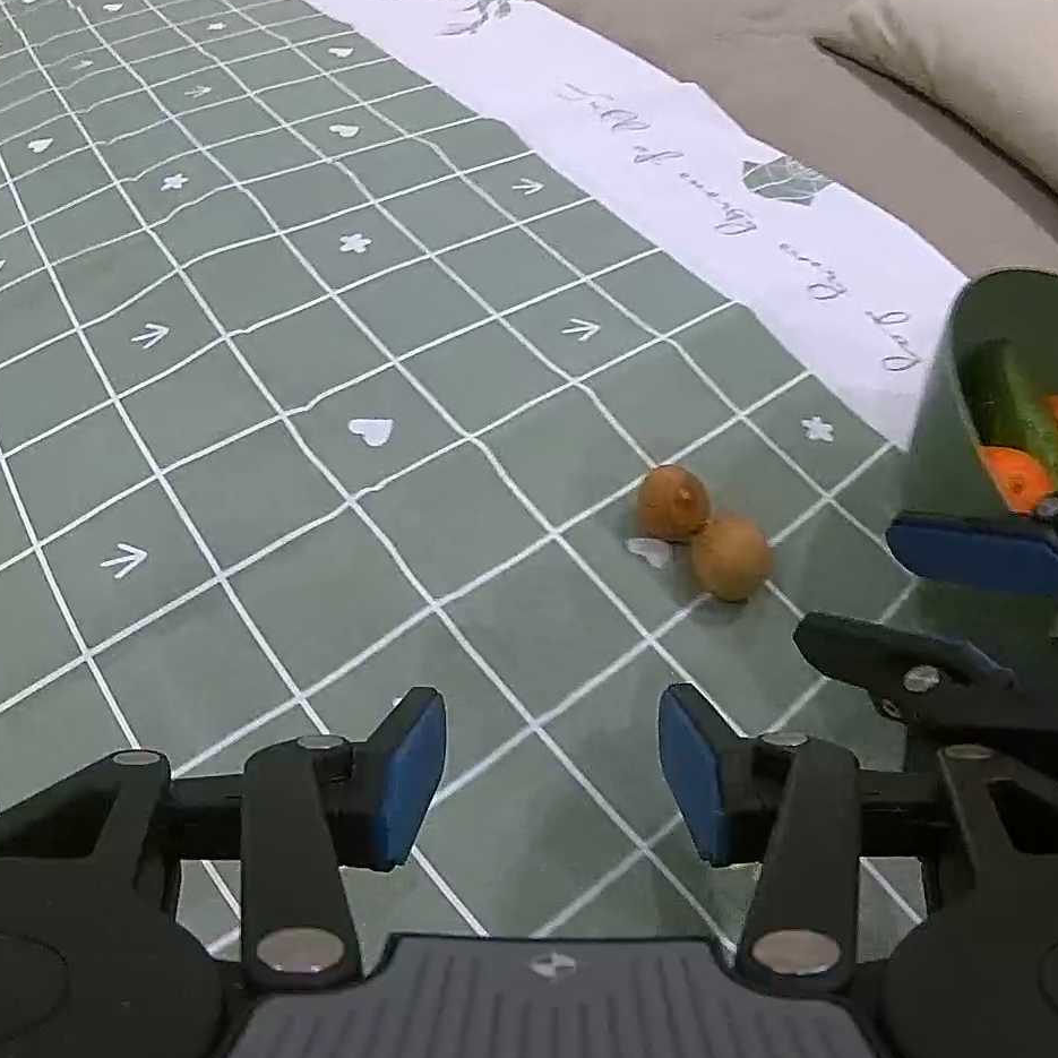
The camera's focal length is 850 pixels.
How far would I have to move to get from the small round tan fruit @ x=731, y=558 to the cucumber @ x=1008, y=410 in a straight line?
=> They're about 12.8 cm apart.
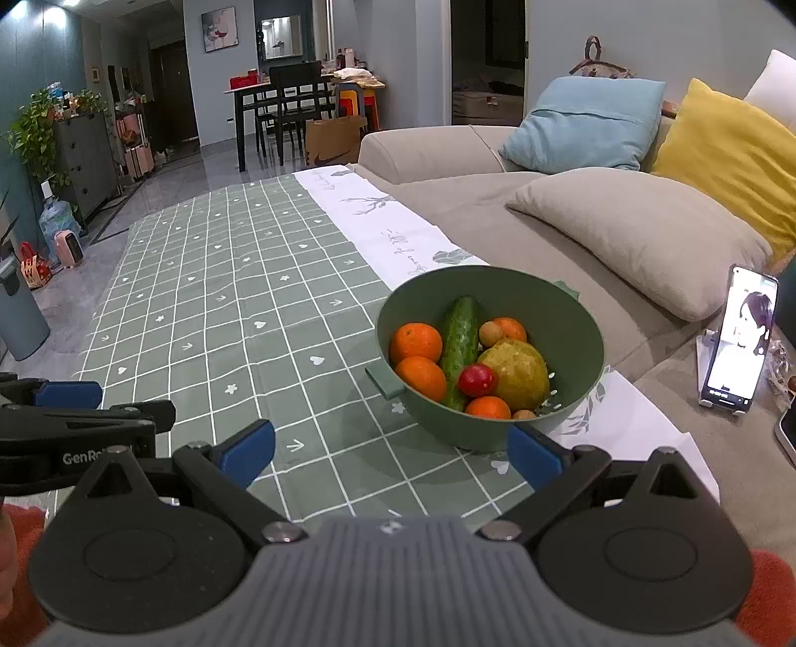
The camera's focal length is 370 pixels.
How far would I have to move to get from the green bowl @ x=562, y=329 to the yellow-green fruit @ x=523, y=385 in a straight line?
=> They're about 9.1 cm apart.
